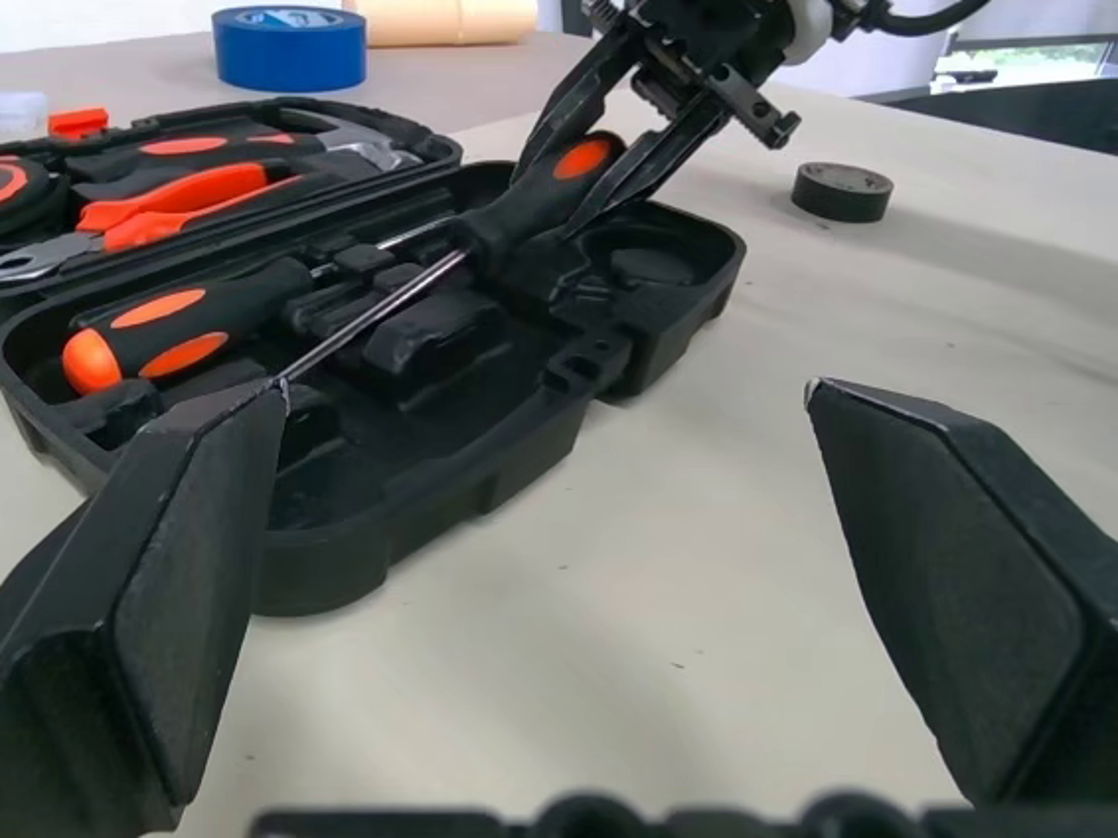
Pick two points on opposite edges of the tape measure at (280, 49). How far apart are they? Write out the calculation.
Physical size ≈ 10.7 cm
Edges: (216, 49), (364, 49)
Apparent size = 364 - 216 = 148 px
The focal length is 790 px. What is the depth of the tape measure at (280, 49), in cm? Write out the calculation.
Depth = focal length · physical size / apparent size = 790 · 10.7 / 148 = 57.1 cm
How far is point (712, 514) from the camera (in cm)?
20.6
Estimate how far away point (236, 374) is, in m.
0.22
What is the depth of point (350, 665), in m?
0.16
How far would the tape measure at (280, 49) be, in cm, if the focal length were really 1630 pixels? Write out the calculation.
Depth = focal length · physical size / apparent size = 1630 · 10.7 / 148 = 117.8 cm
